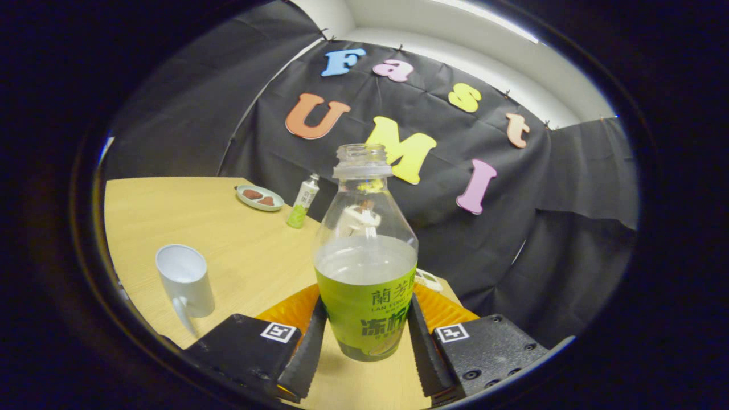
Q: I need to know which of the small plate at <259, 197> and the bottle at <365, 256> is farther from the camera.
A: The small plate
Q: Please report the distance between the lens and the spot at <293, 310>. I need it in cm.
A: 9.3 cm
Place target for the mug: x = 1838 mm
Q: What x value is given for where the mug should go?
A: 1838 mm
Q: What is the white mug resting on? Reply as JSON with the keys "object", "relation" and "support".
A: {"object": "white mug", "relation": "on", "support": "wooden table"}
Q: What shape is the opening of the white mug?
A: Round
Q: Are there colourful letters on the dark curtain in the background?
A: Yes, there are.
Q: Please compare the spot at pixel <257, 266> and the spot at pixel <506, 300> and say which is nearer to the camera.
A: The spot at pixel <257, 266>
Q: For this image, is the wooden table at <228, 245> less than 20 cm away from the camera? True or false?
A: False
